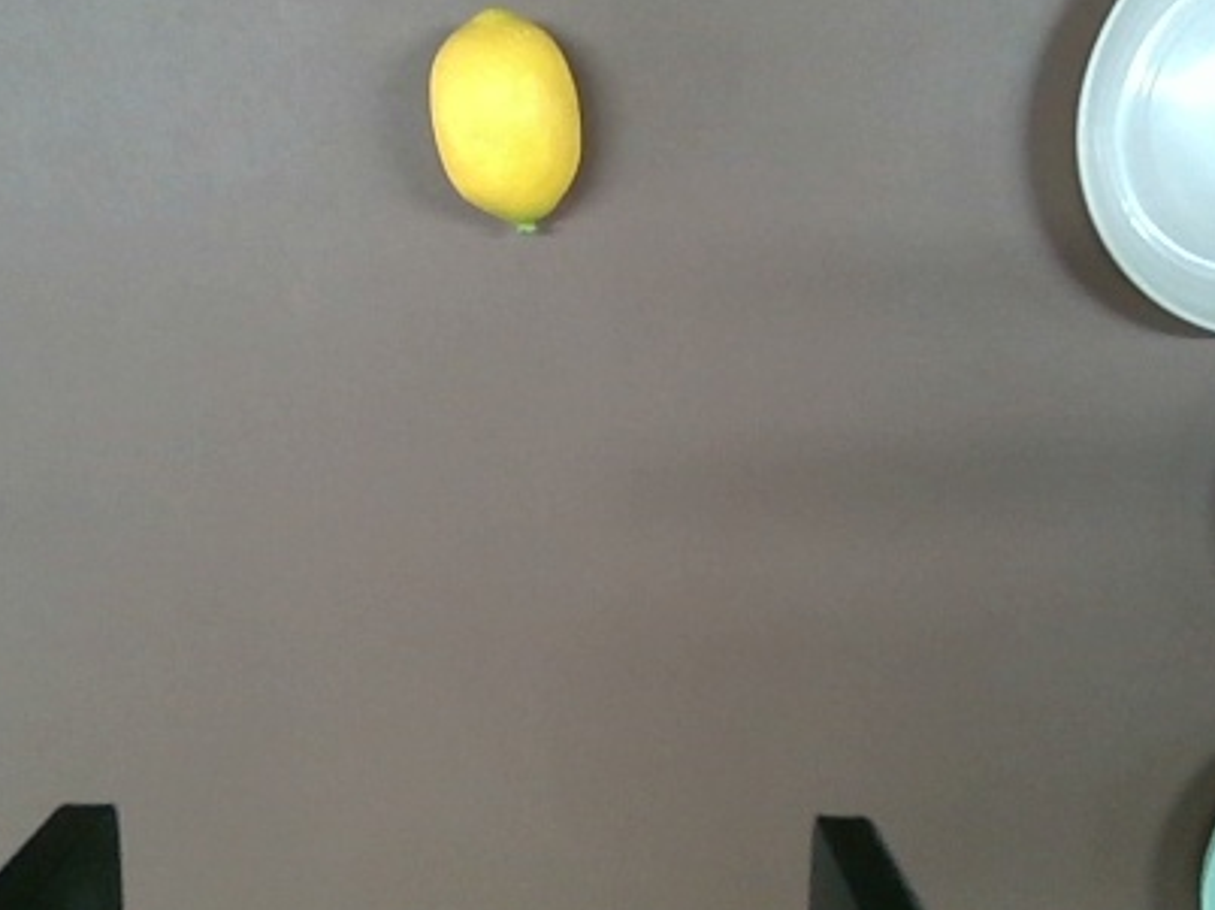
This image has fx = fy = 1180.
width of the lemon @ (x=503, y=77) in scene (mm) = 60
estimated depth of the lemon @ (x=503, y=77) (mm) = 473
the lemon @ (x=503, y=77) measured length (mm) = 85
